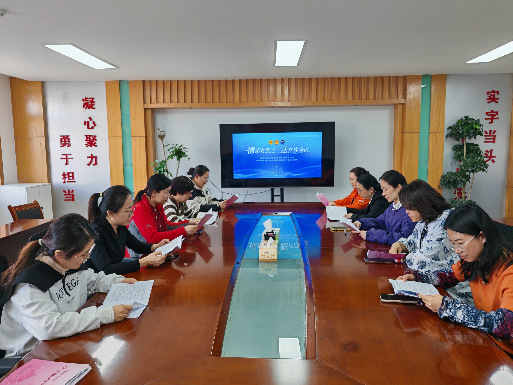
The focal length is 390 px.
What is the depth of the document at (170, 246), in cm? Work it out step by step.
Edge pixels: (154, 251), (182, 236)
Real size ≈ 20.9 cm
Size in the image = √((182 − 154)² + (251 − 236)²) = 32 px
Depth = focal length × real size / size in the image = 390 × 20.9 / 32 = 254.7 cm
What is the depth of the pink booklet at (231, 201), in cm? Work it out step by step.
Edge pixels: (224, 208), (238, 196)
Real size ≈ 20.0 cm
Size in the image = √((238 − 224)² + (208 − 196)²) = 18 px
Depth = focal length × real size / size in the image = 390 × 20.0 / 18 = 433.3 cm
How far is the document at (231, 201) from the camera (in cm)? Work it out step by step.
Edge pixels: (224, 208), (238, 196)
Real size ≈ 20.2 cm
Size in the image = √((238 − 224)² + (208 − 196)²) = 18 px
Depth = focal length × real size / size in the image = 390 × 20.2 / 18 = 437.7 cm
